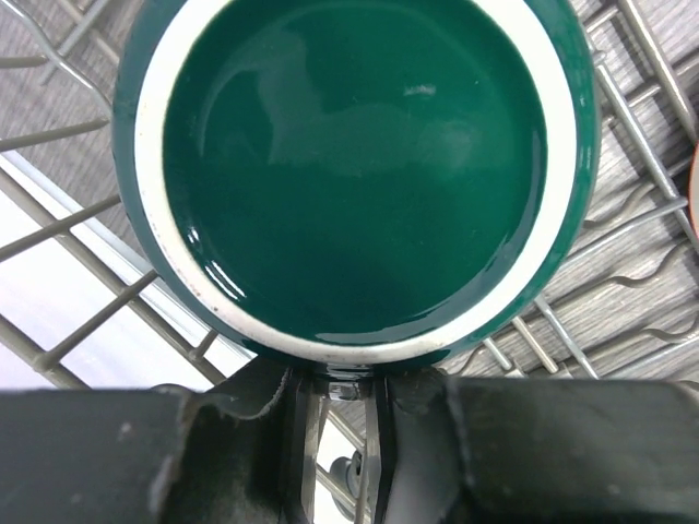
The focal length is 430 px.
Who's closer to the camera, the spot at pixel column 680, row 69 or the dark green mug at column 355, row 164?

The dark green mug at column 355, row 164

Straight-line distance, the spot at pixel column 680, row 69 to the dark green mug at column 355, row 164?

130 millimetres

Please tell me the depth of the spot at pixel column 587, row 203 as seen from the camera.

70 millimetres

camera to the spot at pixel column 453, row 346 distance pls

81 millimetres

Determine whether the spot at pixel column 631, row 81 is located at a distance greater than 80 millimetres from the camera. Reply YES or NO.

YES

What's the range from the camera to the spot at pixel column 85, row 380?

245 millimetres

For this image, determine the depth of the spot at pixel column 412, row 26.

65 millimetres

